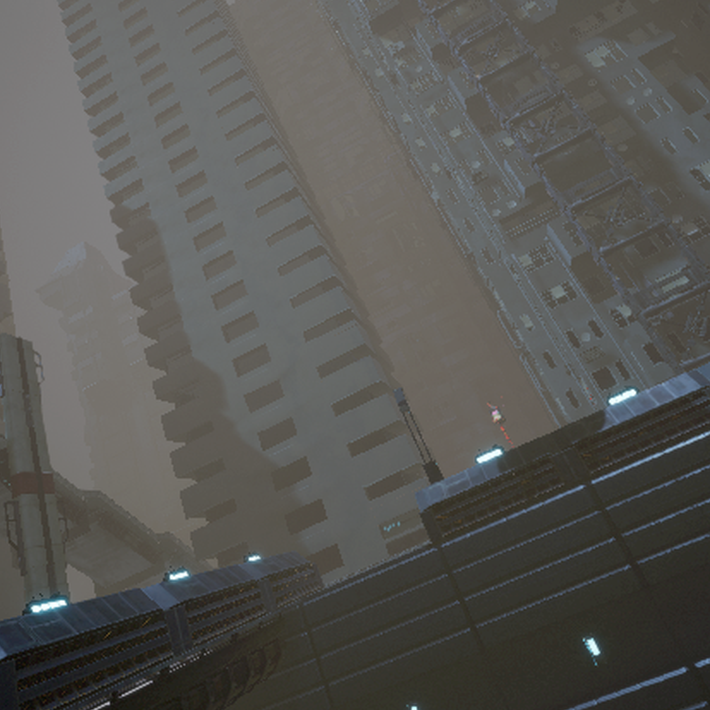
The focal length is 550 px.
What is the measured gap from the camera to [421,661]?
69.3 ft

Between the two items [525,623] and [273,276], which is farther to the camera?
[273,276]

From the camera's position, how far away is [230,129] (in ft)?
157

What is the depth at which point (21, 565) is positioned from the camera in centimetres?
2542

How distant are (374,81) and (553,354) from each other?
29247mm

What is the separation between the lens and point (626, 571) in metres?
20.0

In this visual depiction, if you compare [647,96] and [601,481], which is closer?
[601,481]

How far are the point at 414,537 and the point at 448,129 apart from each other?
97.9ft

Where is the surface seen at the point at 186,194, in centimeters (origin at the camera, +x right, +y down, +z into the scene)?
(-1543, -1472, 4814)

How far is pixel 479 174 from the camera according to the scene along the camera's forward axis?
4007cm

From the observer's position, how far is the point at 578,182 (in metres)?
38.1

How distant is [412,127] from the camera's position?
46197 mm

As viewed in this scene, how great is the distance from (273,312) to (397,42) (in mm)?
25932

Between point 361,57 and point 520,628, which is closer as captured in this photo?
point 520,628

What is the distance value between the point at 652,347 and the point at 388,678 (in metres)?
23.8

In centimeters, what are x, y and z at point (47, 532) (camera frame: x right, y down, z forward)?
(-1500, 849, 2691)

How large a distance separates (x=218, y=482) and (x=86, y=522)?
9.51 m

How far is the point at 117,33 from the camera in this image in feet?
181

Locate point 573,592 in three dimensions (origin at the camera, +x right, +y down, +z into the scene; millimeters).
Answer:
(7539, 8120, 20300)

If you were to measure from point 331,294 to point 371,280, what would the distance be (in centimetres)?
3578

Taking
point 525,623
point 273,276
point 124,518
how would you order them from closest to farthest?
point 525,623 < point 124,518 < point 273,276

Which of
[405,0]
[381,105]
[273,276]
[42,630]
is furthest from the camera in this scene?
[381,105]

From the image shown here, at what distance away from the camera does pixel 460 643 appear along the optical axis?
2089 cm
